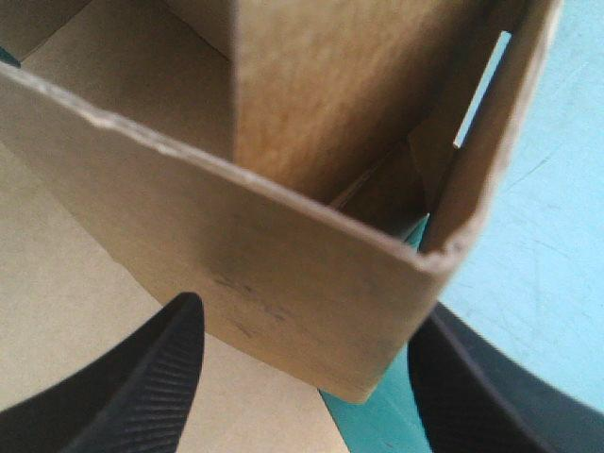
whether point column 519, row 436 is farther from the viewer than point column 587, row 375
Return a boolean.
false
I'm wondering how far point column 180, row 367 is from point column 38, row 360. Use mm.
around 201 mm
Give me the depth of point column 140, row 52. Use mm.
around 310 mm
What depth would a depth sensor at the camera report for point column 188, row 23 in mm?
around 307 mm
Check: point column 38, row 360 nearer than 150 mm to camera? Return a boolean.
false
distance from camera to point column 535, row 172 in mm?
around 252 mm
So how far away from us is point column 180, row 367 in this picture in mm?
around 102 mm
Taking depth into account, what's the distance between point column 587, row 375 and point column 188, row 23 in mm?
around 299 mm
